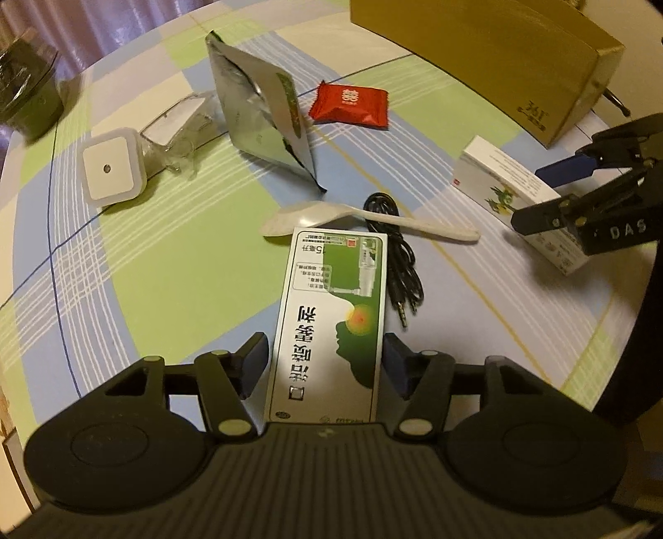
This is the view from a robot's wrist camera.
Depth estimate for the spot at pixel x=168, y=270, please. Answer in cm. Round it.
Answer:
From the lens, the spot at pixel x=168, y=270 is about 21 centimeters away.
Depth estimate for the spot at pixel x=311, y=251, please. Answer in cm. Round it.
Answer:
From the lens, the spot at pixel x=311, y=251 is about 17 centimeters away.
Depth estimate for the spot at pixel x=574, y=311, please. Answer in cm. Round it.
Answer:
From the lens, the spot at pixel x=574, y=311 is about 18 centimeters away.
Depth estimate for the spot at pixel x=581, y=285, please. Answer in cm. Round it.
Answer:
From the lens, the spot at pixel x=581, y=285 is about 19 centimeters away.
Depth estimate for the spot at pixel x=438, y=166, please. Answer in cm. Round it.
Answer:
From the lens, the spot at pixel x=438, y=166 is about 24 centimeters away.
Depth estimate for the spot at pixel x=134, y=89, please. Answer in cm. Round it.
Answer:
From the lens, the spot at pixel x=134, y=89 is about 32 centimeters away.
